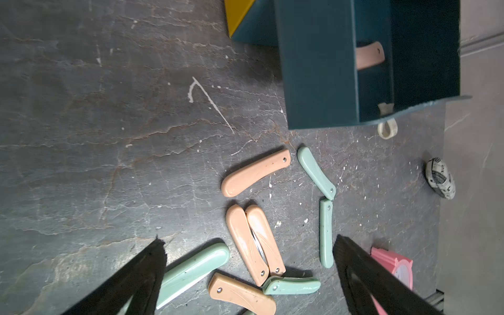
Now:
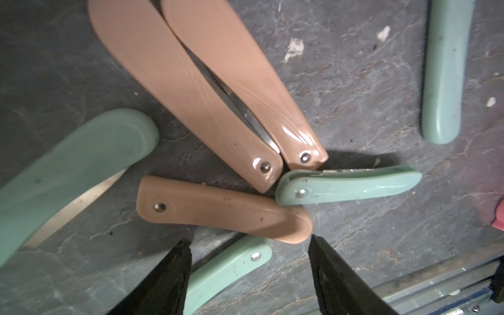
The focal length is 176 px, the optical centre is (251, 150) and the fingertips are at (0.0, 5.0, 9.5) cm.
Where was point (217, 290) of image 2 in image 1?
out of view
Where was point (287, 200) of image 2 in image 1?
[268, 291]
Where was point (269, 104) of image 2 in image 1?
[269, 247]
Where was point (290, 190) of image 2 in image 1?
[271, 286]
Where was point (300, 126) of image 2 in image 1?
[277, 256]
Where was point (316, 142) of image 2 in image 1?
[282, 263]
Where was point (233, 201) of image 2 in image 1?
[247, 290]
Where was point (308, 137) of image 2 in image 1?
[279, 261]
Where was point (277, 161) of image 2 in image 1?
[267, 271]
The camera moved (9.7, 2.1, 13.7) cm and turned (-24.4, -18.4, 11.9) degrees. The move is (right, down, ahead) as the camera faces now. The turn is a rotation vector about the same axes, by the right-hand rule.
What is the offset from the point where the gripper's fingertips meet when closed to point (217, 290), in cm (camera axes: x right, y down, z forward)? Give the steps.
Match in image 1: out of view, so can't triangulate
Depth ≈ 10.9 cm
Right of the camera ≈ -2.1 cm
Down from the camera ≈ 8.1 cm
From the fingertips = (right, down, depth) - fingertips = (-2.1, 8.1, 10.9) - (0.0, 5.0, 9.5) = (-2.1, 3.1, 1.4) cm
Would the fingertips close on that exact spot? no
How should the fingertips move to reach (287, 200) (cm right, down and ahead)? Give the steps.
Match in image 1: (268, 291)
Lens distortion: small
Corrected for the turn = (268, 291) rotated by (24.4, 18.4, -11.9) degrees = (339, 192)
Parallax in x = 339 - 287 = 52 px
Pixels from centre = 339 - 251 = 88 px
Depth = (focal length * move right - pixels from centre * move ahead) / parallax = (176 * 9.7 - 88 * 13.7) / 52 = (1707.2 - 1205.6) / 52 = 501.6 / 52 = 9.6 cm
Right of the camera ≈ 2.0 cm
Down from the camera ≈ 2.5 cm
From the fingertips = (right, down, depth) - fingertips = (2.0, 2.5, 9.6) - (0.0, 5.0, 9.5) = (2.0, -2.5, 0.1) cm
Would the fingertips close on that exact spot? no
